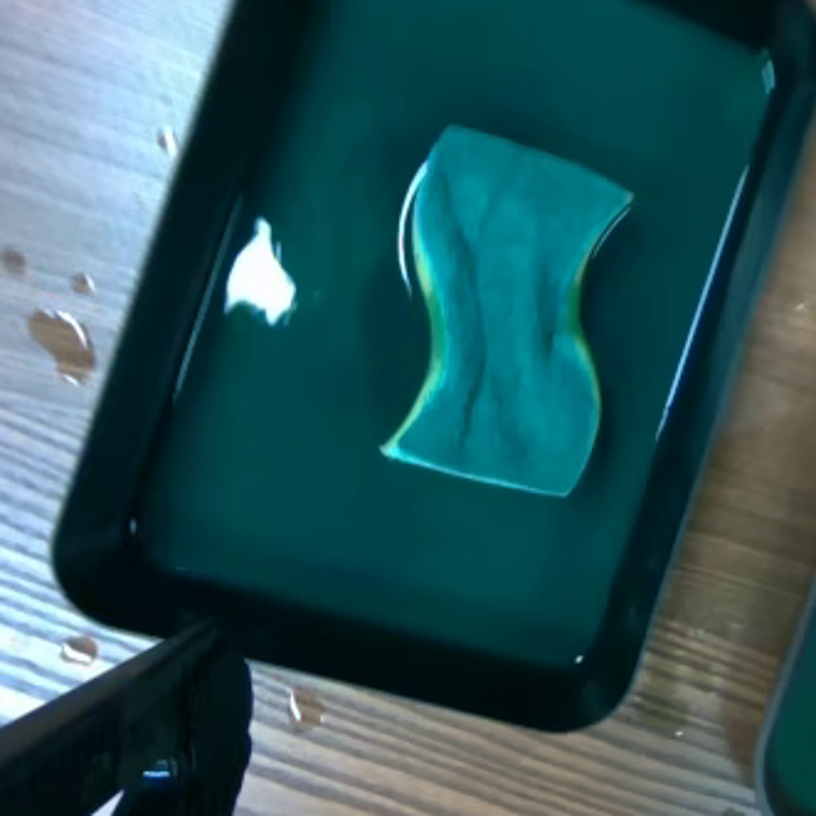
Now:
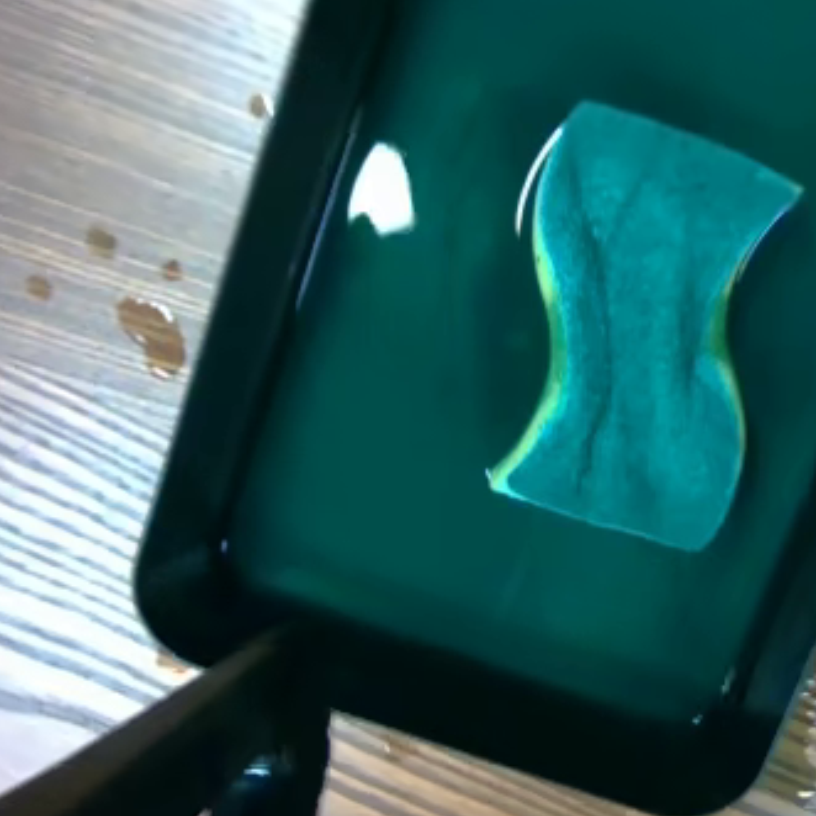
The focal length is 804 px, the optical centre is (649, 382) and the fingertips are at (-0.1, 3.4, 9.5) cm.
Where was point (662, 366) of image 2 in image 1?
[525, 338]
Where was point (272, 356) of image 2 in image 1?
[180, 357]
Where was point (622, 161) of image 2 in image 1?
[485, 173]
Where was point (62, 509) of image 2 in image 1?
out of view
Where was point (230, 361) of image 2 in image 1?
[144, 355]
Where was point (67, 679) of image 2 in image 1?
out of view
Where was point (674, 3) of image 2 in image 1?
[522, 51]
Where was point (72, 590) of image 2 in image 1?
out of view
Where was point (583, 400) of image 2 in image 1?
[461, 370]
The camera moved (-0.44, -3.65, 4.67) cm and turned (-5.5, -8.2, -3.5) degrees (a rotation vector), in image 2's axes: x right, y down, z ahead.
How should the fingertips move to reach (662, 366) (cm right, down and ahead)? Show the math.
In image 1: (525, 338)
Lens distortion: small
With the camera's turn undone = (525, 338) rotated by (5.5, 8.2, 3.5) degrees = (646, 257)
Disparity in y = 257 − 366 = -109 px
Pixels from centre = 257 − 382 = -125 px
Depth = (focal length × move down − pixels from centre × move ahead) / disparity = (804 × (-3.65) − (-125) × 4.67) / (-109) = (-2934.6 − (-583.75)) / (-109) = -2350.85 / (-109) = 21.6 cm
Right of the camera = (x − centre x) × depth / focal length = (662 − 649) × 21.6 / 804 = 0.3 cm
Down from the camera = (y − centre y) × depth / focal length = (366 − 382) × 21.6 / 804 = -0.4 cm
Offset = (right, down, depth) − fingertips = (0.3, -0.4, 21.6) − (-0.1, 3.4, 9.5) = (0.4, -3.8, 12.1) cm
Would closing now pinch that exact spot? no
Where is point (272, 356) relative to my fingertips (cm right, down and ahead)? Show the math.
In image 1: (180, 357)
Lens distortion: small
With the camera's turn undone = (180, 357) rotated by (5.5, 8.2, 3.5) degrees = (324, 260)
Disparity in y = 260 − 356 = -96 px
Pixels from centre = 260 − 382 = -122 px
Depth = (focal length × move down − pixels from centre × move ahead) / disparity = (804 × (-3.65) − (-122) × 4.67) / (-96) = (-2934.6 − (-569.74)) / (-96) = -2364.86 / (-96) = 24.6 cm
Right of the camera = (x − centre x) × depth / focal length = (272 − 649) × 24.6 / 804 = -11.5 cm
Down from the camera = (y − centre y) × depth / focal length = (356 − 382) × 24.6 / 804 = -0.8 cm
Offset = (right, down, depth) − fingertips = (-11.5, -0.8, 24.6) − (-0.1, 3.4, 9.5) = (-11.4, -4.2, 15.1) cm
Would closing now pinch that exact spot? no
